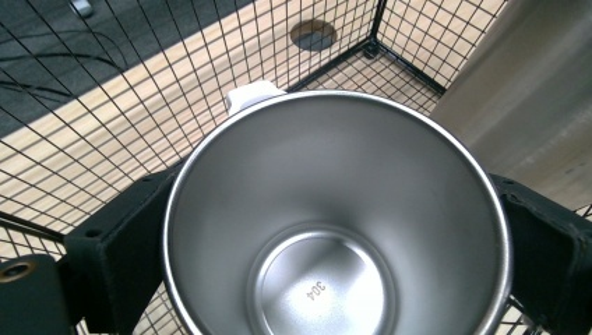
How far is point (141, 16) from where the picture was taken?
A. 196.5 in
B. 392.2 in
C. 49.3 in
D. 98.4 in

C

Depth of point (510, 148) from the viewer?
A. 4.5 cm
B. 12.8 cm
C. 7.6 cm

B

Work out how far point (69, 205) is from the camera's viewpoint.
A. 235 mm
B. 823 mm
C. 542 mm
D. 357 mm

A

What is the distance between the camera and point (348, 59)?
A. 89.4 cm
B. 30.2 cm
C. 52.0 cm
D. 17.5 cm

B

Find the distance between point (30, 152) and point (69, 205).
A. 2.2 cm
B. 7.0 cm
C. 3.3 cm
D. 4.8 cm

B

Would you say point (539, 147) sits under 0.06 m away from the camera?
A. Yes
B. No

B

